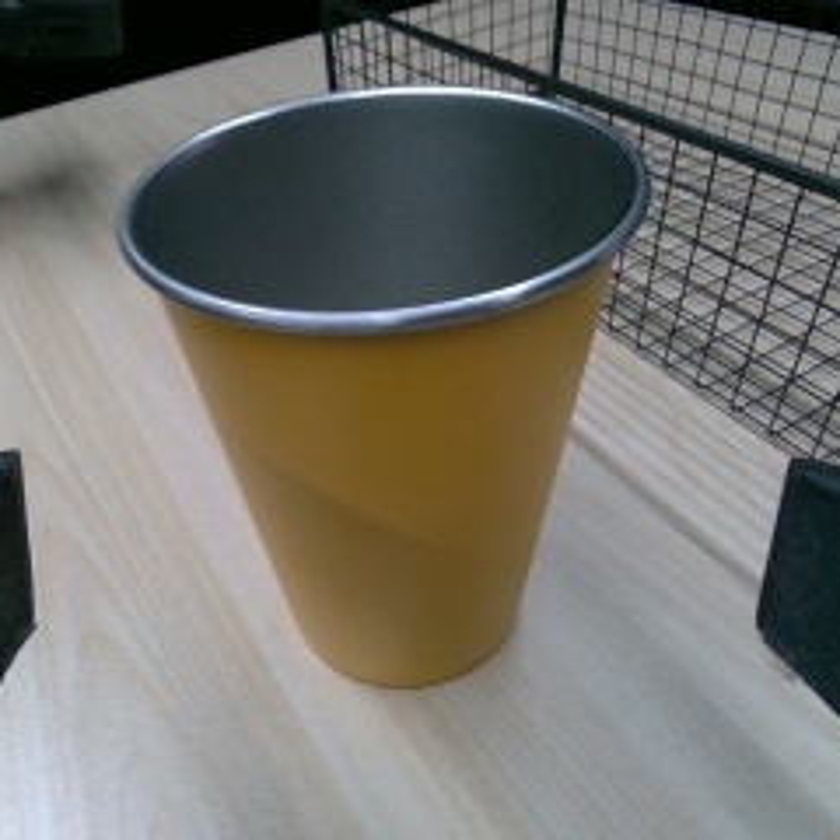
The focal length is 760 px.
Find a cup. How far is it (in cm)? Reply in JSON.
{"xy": [372, 236], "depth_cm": 17.2}
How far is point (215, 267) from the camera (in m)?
0.15
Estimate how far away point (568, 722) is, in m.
0.17
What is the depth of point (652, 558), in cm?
19.7
